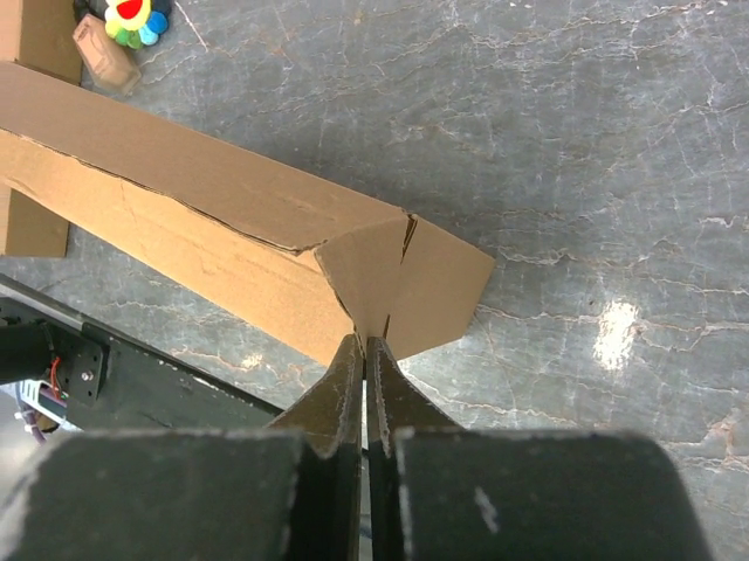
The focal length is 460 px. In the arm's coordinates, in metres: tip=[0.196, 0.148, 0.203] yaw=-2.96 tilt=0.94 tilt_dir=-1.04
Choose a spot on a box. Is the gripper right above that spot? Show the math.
Box: pixel (306, 228)
Going straight down, the gripper lands at: (429, 326)
Gap right in the image: about -0.013 m
Gap up in the image: about 0.038 m
Image right, in the arm's axes = (cos(yaw), sin(yaw)) = (cos(-2.96), sin(-2.96)) = (-0.984, -0.181)
Image up, in the arm's axes = (-sin(yaw), cos(yaw)) = (0.181, -0.984)
Move = gap right * image right + gap up * image up = -0.013 * (-0.984, -0.181) + 0.038 * (0.181, -0.984) = (0.020, -0.035) m
Target = tip + move = (0.196, 0.148) + (0.020, -0.035) = (0.216, 0.113) m
Distance to move = sqrt(0.020^2 + (-0.035)^2) = 0.040 m
Lined up (within 0.02 m)? 0.040 >= 0.02, so no
